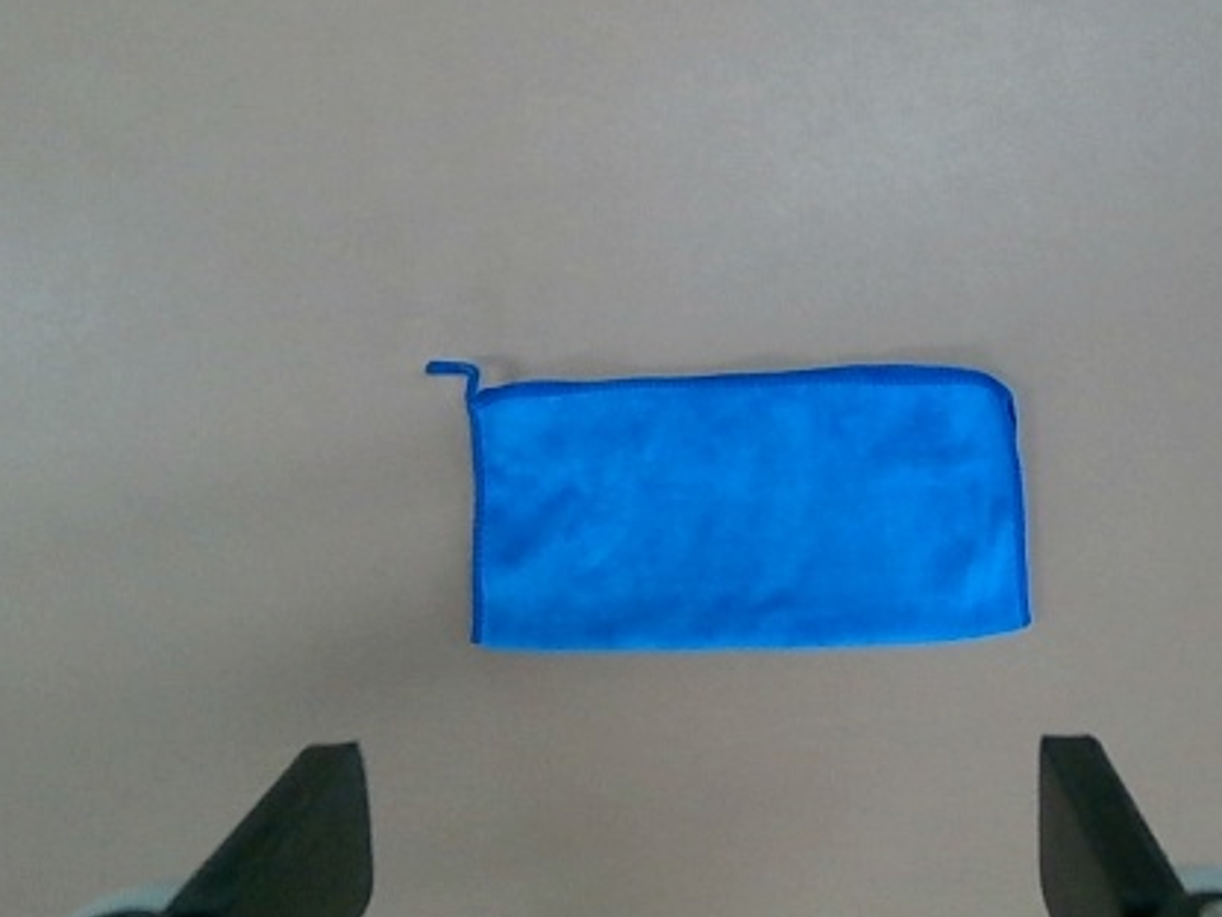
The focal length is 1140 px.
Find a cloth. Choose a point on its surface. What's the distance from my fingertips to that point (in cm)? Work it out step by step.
Where the fingertips would meet: pixel (705, 759), depth ≈ 16.4 cm
Cloth: pixel (788, 509), depth ≈ 61.4 cm
Forward = object depth − fingertip depth = 61.4 − 16.4 = 45.0 cm
Right of the fingertips ≈ 1.5 cm
Down from the fingertips ≈ 2.9 cm
Distance = √(forward² + right² + down²) = √(45.0² + 1.5² + 2.9²) = 45.1 cm
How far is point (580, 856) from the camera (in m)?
0.63
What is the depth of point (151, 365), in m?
0.60
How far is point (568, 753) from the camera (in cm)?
62.6
